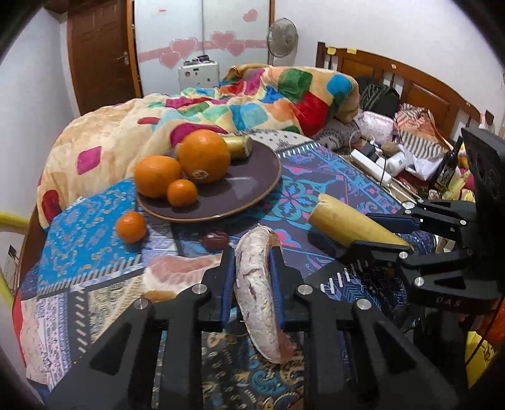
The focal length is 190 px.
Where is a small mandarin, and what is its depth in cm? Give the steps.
Pixel: (182, 192)
Endpoints: (182, 179), (182, 207)
Span in the image = 207 - 179 = 28 px
Physical span: about 3.0 cm
Depth = focal length * physical span / span in the image = 190 * 3.0 / 28 = 20.4 cm
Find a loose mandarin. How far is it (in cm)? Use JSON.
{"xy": [130, 222], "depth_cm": 17.0}
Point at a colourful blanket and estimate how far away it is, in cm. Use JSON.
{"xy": [252, 101], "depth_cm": 63.7}
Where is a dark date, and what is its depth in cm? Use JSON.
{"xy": [215, 240], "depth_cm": 17.7}
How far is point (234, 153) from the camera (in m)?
0.266
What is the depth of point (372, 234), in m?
0.138
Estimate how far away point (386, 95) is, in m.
0.771
